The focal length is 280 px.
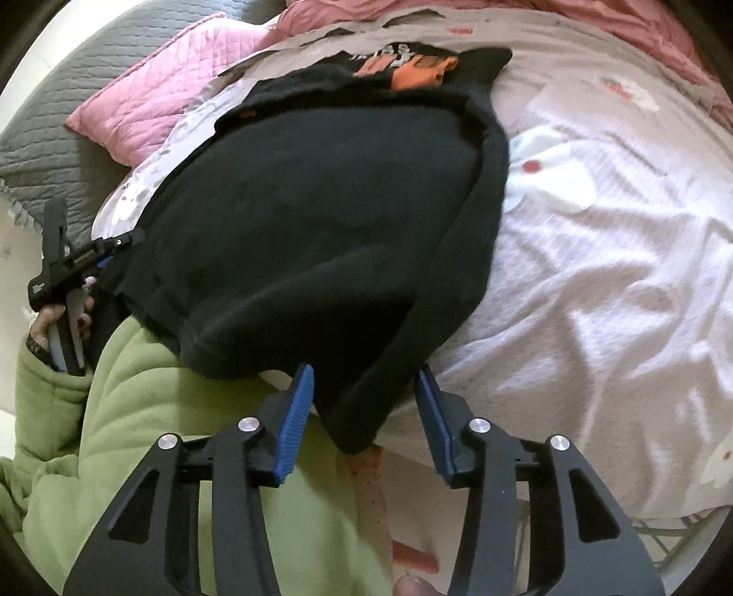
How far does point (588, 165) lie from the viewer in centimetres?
12.0

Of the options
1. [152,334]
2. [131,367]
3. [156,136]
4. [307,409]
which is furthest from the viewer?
[156,136]

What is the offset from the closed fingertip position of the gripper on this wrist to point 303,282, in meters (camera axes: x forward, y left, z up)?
(0.002, 0.030, 0.046)

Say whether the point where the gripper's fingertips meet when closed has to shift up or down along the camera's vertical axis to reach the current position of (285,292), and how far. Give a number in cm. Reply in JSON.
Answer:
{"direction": "up", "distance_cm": 4.1}

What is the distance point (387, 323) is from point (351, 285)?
2.4 cm

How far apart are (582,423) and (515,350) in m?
0.05

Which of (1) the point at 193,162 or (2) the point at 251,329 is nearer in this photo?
(2) the point at 251,329

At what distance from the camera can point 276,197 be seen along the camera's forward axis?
18.6 cm

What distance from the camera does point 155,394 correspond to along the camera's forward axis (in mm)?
156

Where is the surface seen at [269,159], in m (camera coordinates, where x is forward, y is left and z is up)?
(0.217, 0.085, 0.127)

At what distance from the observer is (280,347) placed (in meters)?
0.14

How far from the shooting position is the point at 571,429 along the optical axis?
87 mm

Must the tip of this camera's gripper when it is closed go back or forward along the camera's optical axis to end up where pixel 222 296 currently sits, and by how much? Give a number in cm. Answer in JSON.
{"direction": "forward", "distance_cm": 3.7}

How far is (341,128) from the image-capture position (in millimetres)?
208

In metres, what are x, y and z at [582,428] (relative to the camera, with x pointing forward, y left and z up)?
(0.084, -0.094, -0.055)

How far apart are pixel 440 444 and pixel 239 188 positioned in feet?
0.78

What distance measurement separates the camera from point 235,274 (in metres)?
0.17

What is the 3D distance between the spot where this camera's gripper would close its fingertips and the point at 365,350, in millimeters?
14

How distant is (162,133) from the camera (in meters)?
0.49

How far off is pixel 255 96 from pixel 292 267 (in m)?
0.33

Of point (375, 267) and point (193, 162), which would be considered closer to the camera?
point (375, 267)

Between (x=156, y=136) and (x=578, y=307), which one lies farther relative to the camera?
(x=156, y=136)

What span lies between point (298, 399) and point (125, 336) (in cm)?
22.4

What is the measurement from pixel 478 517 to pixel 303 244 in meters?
0.15

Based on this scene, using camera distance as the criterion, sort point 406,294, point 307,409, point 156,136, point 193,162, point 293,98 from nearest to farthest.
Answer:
1. point 307,409
2. point 406,294
3. point 293,98
4. point 193,162
5. point 156,136

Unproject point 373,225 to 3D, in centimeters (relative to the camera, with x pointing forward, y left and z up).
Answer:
(14.5, -0.5, 4.0)

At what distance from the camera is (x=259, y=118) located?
279 millimetres
